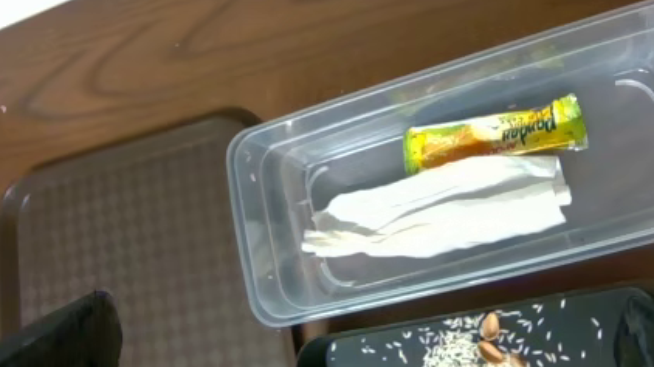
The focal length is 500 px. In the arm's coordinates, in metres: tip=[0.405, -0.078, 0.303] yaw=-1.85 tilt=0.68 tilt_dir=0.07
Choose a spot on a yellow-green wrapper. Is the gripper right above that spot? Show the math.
Yellow-green wrapper: at (546, 127)
Spot straight below the gripper: (468, 277)
Offset right in the image ~ 0.061 m
Offset up in the image ~ 0.107 m
Image right, in the arm's axes = (cos(yaw), sin(yaw)) = (cos(-1.85), sin(-1.85)) = (-0.276, -0.961)
Image up, in the arm's axes = (-sin(yaw), cos(yaw)) = (0.961, -0.276)
Move = offset right * image right + offset up * image up = 0.061 * (-0.276, -0.961) + 0.107 * (0.961, -0.276) = (0.086, -0.088) m
Goal = tip + move = (0.405, -0.078) + (0.086, -0.088) = (0.491, -0.166) m
Length of the move = sqrt(0.086**2 + (-0.088)**2) = 0.123 m
Lined up (within 0.02 m)? 0.123 >= 0.02, so no
